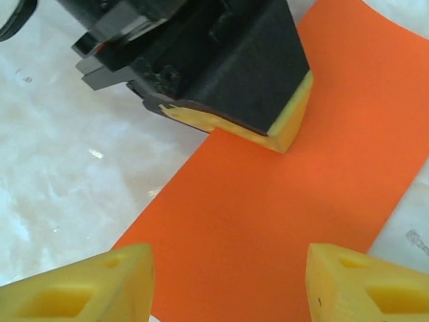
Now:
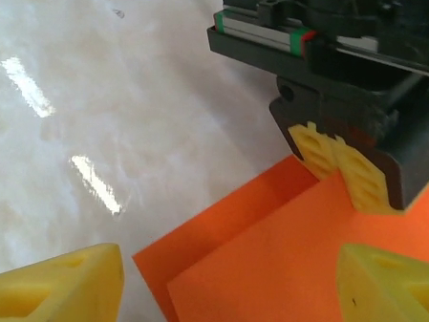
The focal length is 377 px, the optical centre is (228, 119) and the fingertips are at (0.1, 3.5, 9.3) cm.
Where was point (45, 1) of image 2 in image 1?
out of view
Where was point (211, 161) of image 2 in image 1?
[123, 159]
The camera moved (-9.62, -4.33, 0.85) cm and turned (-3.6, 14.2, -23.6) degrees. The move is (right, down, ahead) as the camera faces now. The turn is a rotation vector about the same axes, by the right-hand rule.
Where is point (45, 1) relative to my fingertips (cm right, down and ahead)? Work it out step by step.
In image 1: out of view, so can't triangulate
Depth: about 16.9 cm
Right of the camera = (x - centre x) * depth / focal length = (45 - 228) * 16.9 / 377 = -8.2 cm
Down from the camera = (y - centre y) * depth / focal length = (1 - 119) * 16.9 / 377 = -5.3 cm
From the fingertips = (right, down, depth) - fingertips = (-8.2, -5.3, 16.9) - (0.1, 3.5, 9.3) = (-8.3, -8.8, 7.6) cm
Would the fingertips close on that exact spot? no
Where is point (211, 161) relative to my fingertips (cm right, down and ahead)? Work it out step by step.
In image 1: (123, 159)
Lens distortion: small
With the camera's turn undone = (123, 159) rotated by (3.6, -14.2, 23.6) degrees = (12, 68)
Shift in x = 12 - 211 = -199 px
Pixels from centre = 12 - 228 = -216 px
Depth = (focal length * move right - pixels from centre * move ahead) / shift = (377 * (-9.62) - (-216) * 0.85) / (-199) = (-3626.74 - (-183.6)) / (-199) = -3443.14 / (-199) = 17.3 cm
Right of the camera = (x - centre x) * depth / focal length = (211 - 228) * 17.3 / 377 = -0.8 cm
Down from the camera = (y - centre y) * depth / focal length = (161 - 119) * 17.3 / 377 = 1.9 cm
From the fingertips = (right, down, depth) - fingertips = (-0.8, 1.9, 17.3) - (0.1, 3.5, 9.3) = (-0.9, -1.6, 8.0) cm
Would the fingertips close on that exact spot? no
